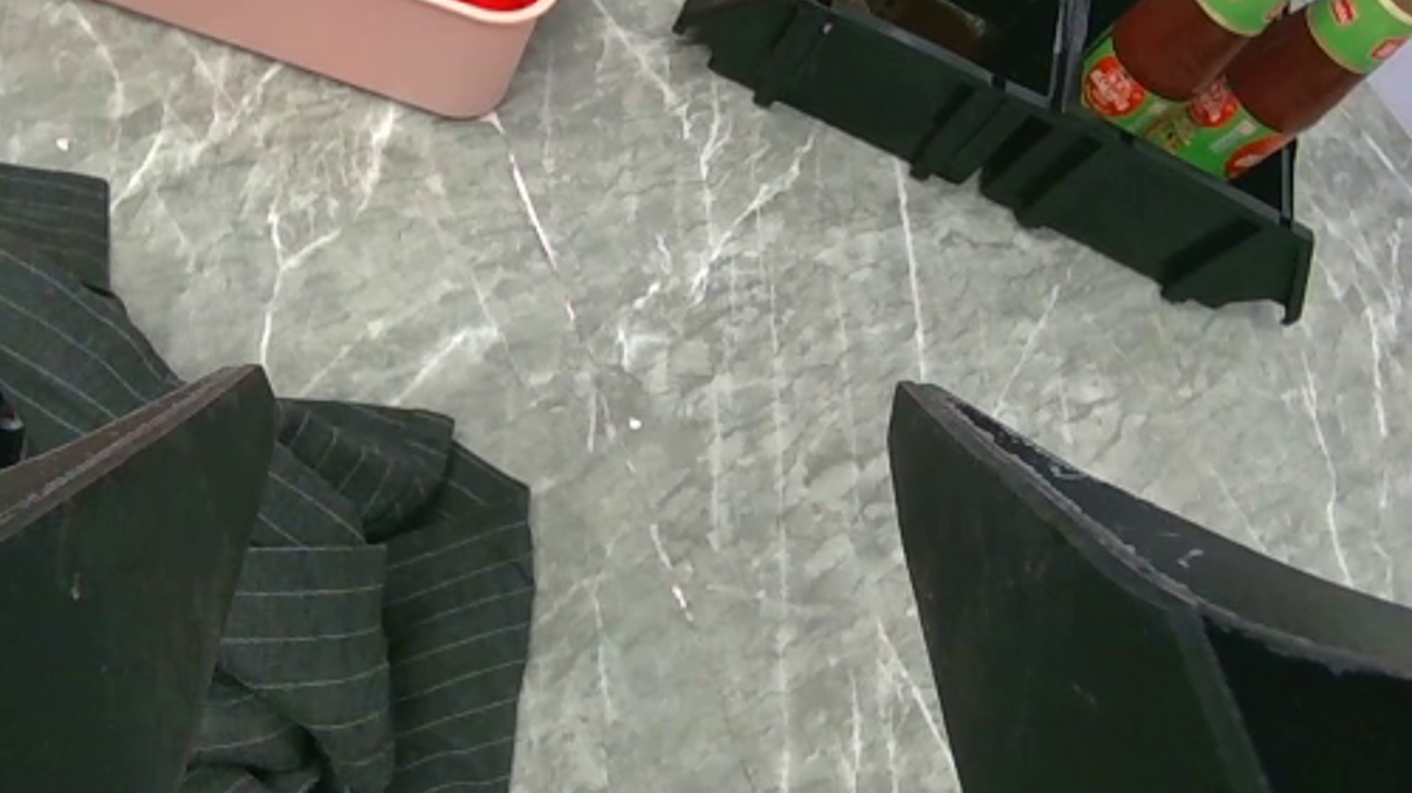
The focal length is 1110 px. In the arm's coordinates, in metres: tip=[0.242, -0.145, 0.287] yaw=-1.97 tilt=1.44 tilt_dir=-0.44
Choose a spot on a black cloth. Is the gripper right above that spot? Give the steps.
Black cloth: at (331, 560)
Going straight down, the gripper lands at: (393, 689)
Error right in the image ≈ -0.023 m
Error up in the image ≈ 0.027 m
Image right, in the arm's axes = (cos(yaw), sin(yaw)) = (cos(-1.97), sin(-1.97)) = (-0.389, -0.921)
Image up, in the arm's axes = (-sin(yaw), cos(yaw)) = (0.921, -0.389)
Move = error right × image right + error up × image up = -0.023 × (-0.389, -0.921) + 0.027 × (0.921, -0.389) = (0.034, 0.011) m
Target = tip + move = (0.242, -0.145) + (0.034, 0.011) = (0.276, -0.134) m
Length of the move = √(0.034² + 0.011²) = 0.036 m
Lined up (within 0.02 m)? 0.036 ≥ 0.02, so no
